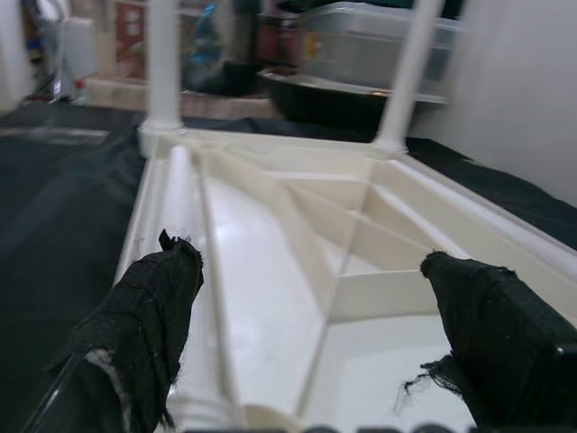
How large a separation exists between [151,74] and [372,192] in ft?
0.97

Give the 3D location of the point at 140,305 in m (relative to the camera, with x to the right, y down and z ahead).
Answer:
(-0.029, 0.016, 0.068)

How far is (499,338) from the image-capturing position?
71 millimetres

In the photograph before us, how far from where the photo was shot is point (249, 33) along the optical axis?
98.7 cm

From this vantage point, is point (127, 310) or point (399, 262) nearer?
point (127, 310)

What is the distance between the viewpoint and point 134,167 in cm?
41.1

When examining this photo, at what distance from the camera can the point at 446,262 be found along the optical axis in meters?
0.10

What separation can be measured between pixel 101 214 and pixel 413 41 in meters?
0.44

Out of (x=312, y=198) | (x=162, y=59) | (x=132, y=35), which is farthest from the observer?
(x=132, y=35)

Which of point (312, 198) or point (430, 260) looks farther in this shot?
point (312, 198)

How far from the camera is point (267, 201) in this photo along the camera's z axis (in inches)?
14.16

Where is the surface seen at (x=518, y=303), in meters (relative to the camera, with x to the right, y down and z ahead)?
(0.043, 0.016, 0.069)

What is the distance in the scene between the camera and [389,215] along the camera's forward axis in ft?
1.14

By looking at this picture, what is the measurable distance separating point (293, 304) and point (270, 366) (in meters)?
0.05

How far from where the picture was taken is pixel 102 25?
89.2 centimetres

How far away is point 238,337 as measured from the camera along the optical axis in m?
0.20

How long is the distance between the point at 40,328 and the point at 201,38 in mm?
910
